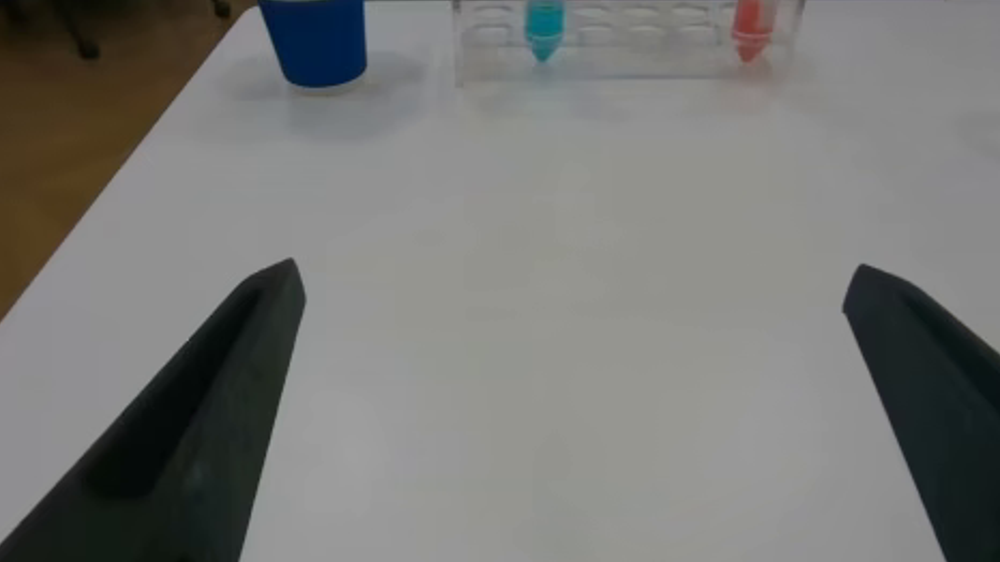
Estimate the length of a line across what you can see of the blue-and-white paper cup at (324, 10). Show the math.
Physical size ≈ 6.3 cm
Edges: (262, 12), (363, 9)
Size in the image = √((363 − 262)² + (12 − 9)²) = 101 px
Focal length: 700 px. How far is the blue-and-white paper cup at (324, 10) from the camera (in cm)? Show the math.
Depth = focal length × physical size / size in the image = 700 × 6.3 / 101 = 43.7 cm
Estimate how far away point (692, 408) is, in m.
0.284
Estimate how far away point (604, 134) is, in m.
0.444
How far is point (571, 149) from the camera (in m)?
0.430
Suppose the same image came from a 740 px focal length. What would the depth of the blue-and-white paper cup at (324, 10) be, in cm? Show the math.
Depth = focal length × physical size / size in the image = 740 × 6.3 / 101 = 46.2 cm
